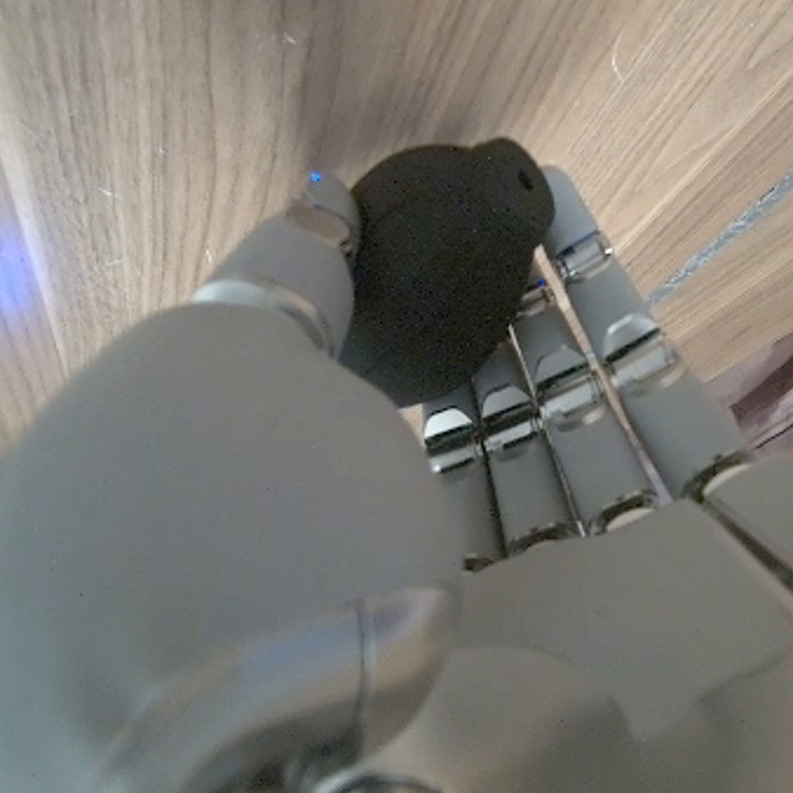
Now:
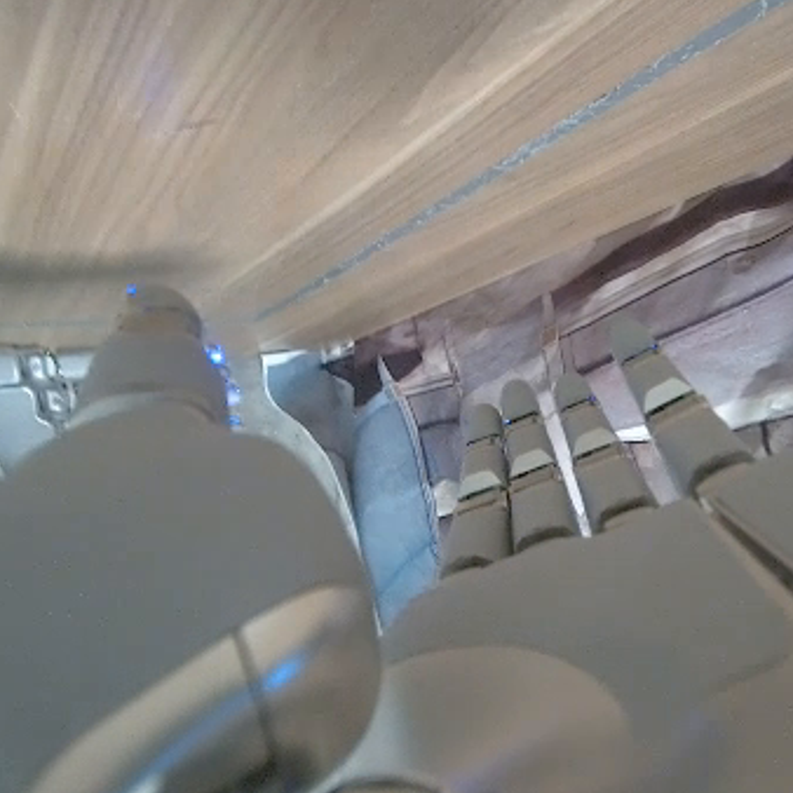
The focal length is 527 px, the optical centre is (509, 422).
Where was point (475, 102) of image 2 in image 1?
[642, 225]
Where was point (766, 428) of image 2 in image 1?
out of view
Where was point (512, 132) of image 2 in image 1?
[679, 247]
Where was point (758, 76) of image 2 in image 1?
out of view
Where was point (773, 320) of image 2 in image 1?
out of view
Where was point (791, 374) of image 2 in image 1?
out of view
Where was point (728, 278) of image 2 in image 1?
out of view
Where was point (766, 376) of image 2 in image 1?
out of view
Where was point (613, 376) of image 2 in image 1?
out of view
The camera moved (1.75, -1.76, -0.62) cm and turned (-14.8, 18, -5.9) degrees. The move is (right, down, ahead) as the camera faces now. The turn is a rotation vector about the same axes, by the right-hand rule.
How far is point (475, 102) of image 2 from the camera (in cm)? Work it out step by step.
In image 1: (642, 225)
Lens distortion: small, but non-square pixels can throw off triangulation
Depth by eye ≈ 29.1 cm
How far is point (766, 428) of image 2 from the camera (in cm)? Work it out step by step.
In image 1: out of view, so can't triangulate
Depth by eye ≈ 51.9 cm
